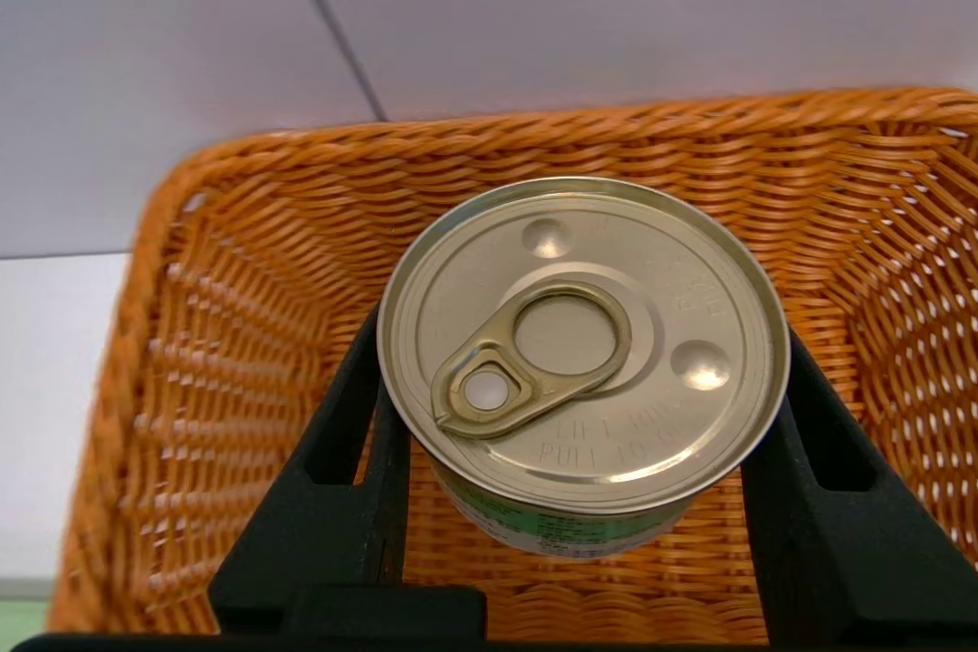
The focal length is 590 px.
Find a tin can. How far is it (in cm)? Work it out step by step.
Location: (584, 327)
Edge pixels: (425, 448), (752, 258)
Size in the image = √((752 - 425)² + (448 - 258)²) = 378 px
True size ≈ 6.3 cm
Distance from the camera = focal length × true size / size in the image = 590 × 6.3 / 378 = 9.8 cm
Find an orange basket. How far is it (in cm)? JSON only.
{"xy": [894, 193], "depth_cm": 20.3}
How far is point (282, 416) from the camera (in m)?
0.243
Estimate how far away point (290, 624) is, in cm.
6.1
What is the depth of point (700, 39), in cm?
17.1
